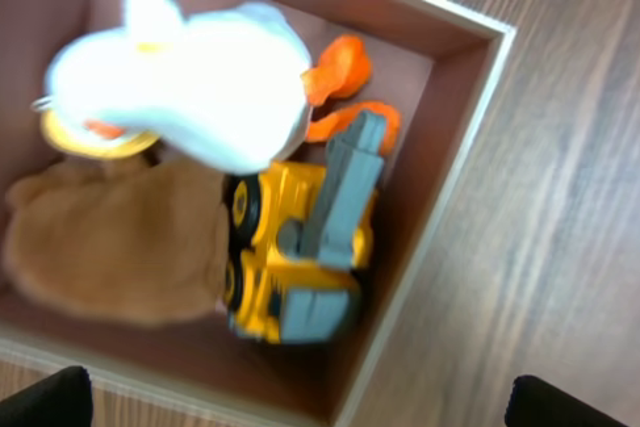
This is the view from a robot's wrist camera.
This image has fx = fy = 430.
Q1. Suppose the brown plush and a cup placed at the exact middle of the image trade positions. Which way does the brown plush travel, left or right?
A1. right

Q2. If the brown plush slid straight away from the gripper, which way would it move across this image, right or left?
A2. left

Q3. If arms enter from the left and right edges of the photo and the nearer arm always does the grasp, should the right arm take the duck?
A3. no

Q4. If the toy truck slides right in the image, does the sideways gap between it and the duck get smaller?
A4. no

